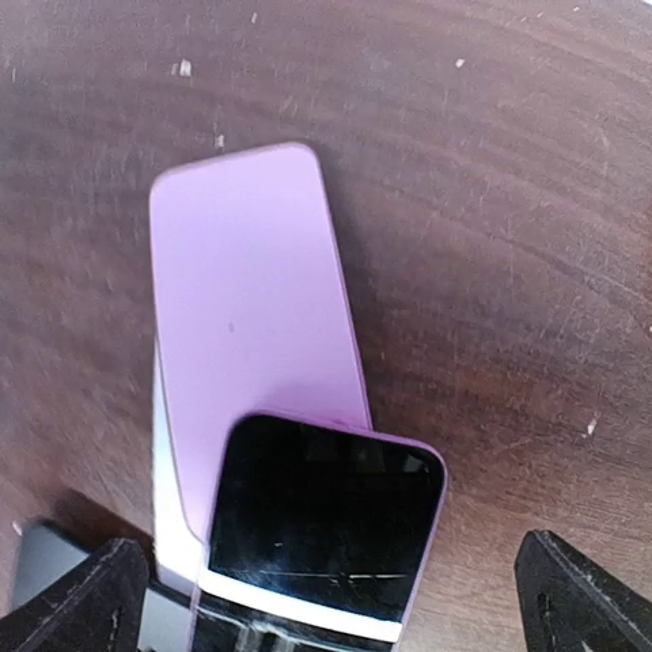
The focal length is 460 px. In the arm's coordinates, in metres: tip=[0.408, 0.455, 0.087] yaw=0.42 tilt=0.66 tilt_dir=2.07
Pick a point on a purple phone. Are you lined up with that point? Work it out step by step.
Purple phone: pixel (325, 510)
Spot straight below the gripper: (337, 533)
Error right in the picture ~ -0.004 m
Error up in the picture ~ 0.007 m
Picture right, in the arm's axes = (cos(yaw), sin(yaw)) = (cos(0.42), sin(0.42)) = (0.913, 0.408)
Picture up, in the arm's axes = (-sin(yaw), cos(yaw)) = (-0.408, 0.913)
Move = error right * picture right + error up * picture up = -0.004 * (0.913, 0.408) + 0.007 * (-0.408, 0.913) = (-0.007, 0.005) m
New position = tip + move = (0.408, 0.455) + (-0.007, 0.005) = (0.401, 0.460) m
Length of the move = sqrt((-0.007)**2 + 0.005**2) = 0.009 m
Lined up (within 0.02 m)? 0.009 < 0.02, so yes
